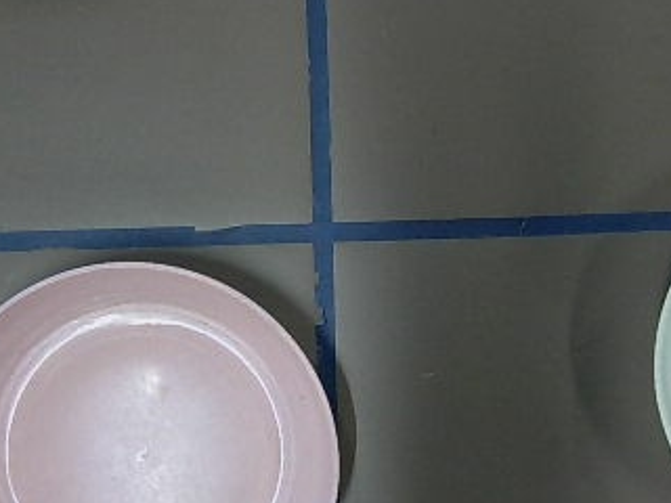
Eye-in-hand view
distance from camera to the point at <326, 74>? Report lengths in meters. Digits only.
0.491

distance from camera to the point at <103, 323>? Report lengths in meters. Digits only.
0.500

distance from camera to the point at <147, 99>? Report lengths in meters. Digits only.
0.496

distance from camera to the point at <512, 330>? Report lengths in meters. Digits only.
0.495

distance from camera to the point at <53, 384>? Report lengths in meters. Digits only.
0.504

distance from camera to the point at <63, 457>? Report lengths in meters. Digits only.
0.506

